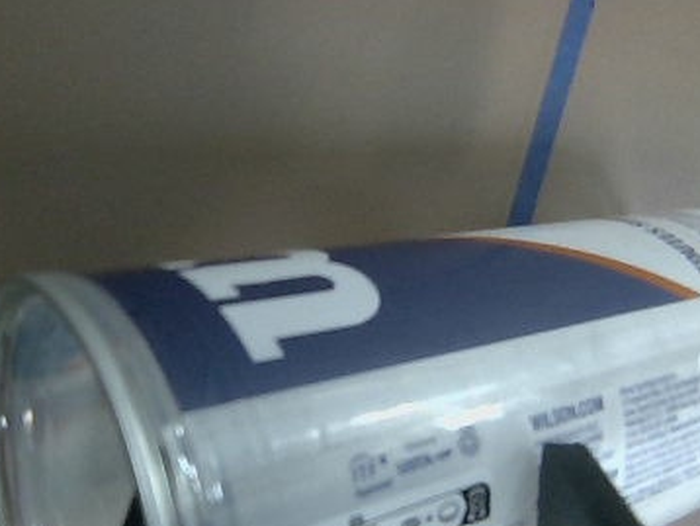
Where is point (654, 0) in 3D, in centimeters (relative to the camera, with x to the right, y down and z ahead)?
(8.3, -7.2, 25.5)

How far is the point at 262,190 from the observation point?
19.1 cm

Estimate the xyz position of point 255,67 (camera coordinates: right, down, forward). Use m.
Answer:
(-0.019, -0.039, 0.181)

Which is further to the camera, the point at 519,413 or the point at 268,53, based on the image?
the point at 268,53

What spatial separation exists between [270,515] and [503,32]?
0.481 feet

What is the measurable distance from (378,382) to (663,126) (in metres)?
0.179

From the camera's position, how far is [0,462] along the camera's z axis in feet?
0.531

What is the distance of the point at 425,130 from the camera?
0.705ft

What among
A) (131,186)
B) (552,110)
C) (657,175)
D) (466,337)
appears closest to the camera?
(466,337)

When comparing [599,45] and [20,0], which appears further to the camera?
[599,45]

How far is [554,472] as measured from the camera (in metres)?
0.144

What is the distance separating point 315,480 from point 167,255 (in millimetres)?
76

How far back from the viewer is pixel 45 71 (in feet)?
0.507

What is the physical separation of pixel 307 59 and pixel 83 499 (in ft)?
0.317

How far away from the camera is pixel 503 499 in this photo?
0.143 metres

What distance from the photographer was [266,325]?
0.127m

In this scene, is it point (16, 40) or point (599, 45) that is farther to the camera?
point (599, 45)

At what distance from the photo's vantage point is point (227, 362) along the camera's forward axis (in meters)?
0.118

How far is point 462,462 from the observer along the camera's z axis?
5.40 inches

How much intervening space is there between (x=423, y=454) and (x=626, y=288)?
0.225 feet

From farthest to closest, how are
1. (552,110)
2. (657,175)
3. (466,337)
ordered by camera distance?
(657,175) → (552,110) → (466,337)

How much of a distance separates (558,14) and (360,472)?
0.492 ft

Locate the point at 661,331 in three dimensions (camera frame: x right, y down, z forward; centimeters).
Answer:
(6.0, 1.3, 17.8)
